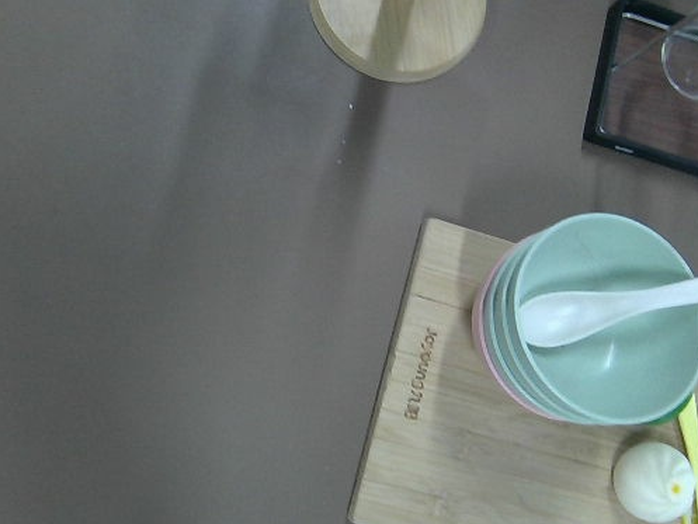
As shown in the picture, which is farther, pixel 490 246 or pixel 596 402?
pixel 490 246

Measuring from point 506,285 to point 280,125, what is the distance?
0.714ft

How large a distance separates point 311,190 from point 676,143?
1.073ft

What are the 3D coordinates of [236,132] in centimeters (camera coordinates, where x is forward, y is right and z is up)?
(50.8, -8.8, 10.1)

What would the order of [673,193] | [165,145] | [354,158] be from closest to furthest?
[165,145]
[354,158]
[673,193]

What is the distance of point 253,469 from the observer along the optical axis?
465 millimetres

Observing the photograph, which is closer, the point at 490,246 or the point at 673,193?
the point at 490,246

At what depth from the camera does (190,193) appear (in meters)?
0.49

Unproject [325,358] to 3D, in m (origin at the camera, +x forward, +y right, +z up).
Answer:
(0.493, -0.018, -0.074)

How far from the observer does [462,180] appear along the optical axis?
54.4 cm

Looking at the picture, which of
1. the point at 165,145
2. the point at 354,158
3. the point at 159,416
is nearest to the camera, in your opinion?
the point at 159,416

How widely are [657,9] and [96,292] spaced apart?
530mm

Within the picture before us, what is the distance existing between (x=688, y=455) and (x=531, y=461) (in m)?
0.12

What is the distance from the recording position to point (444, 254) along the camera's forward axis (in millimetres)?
523

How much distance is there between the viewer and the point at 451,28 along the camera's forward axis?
551 mm

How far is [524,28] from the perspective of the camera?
0.58m

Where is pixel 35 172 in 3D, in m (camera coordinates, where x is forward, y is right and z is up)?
(0.467, -0.230, 0.066)

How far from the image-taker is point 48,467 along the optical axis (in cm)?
43.4

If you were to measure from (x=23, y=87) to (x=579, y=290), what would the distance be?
43.3 centimetres

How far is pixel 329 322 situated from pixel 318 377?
4.3 centimetres

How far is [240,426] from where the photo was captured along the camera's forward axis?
469mm

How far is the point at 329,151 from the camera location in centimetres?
52.2

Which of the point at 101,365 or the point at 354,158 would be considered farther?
the point at 354,158
